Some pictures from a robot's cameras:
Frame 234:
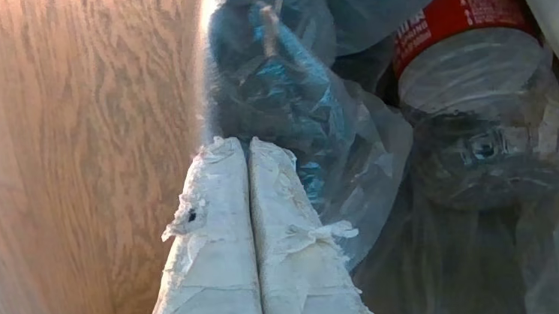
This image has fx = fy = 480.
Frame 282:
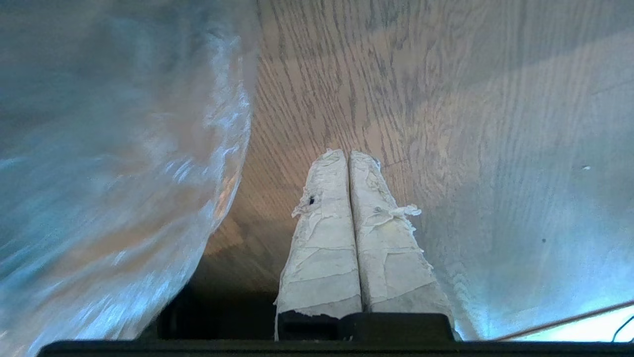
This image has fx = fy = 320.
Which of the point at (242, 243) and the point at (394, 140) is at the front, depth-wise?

point at (394, 140)

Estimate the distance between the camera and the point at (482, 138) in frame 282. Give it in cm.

46.1

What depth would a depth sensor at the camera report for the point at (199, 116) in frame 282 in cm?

37.0

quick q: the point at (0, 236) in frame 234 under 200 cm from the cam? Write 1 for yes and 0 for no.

1

